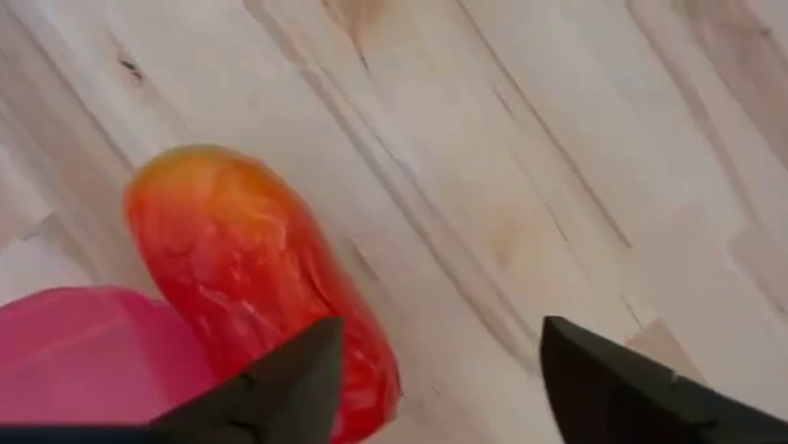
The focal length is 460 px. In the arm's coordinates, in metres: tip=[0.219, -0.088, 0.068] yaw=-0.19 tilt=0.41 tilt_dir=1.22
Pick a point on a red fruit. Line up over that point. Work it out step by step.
Red fruit: pixel (249, 277)
Spot straight below the gripper: (410, 310)
Gap right in the picture ≈ -0.052 m
Gap up in the picture ≈ 0.013 m
Picture right, in the arm's axes = (cos(yaw), sin(yaw)) = (cos(-0.19), sin(-0.19)) = (0.982, -0.189)
Picture up, in the arm's axes = (-sin(yaw), cos(yaw)) = (0.189, 0.982)
Move = gap right × picture right + gap up × picture up = -0.052 × (0.982, -0.189) + 0.013 × (0.189, 0.982) = (-0.049, 0.023) m
New position = tip + move = (0.219, -0.088) + (-0.049, 0.023) = (0.170, -0.065) m
Length of the move = √((-0.049)² + 0.023²) = 0.054 m
Lined up before moving (within 0.02 m)? 0.054 ≥ 0.02, so no
